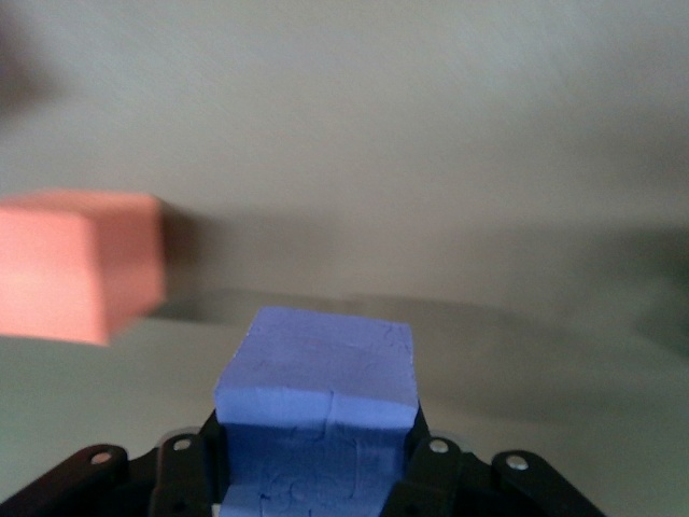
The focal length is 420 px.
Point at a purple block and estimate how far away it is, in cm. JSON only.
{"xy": [317, 399], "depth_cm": 12.0}
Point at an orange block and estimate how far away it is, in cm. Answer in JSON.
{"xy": [82, 271], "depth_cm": 17.5}
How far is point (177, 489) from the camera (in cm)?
8.8
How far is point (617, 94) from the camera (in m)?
0.200
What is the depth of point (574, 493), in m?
0.095
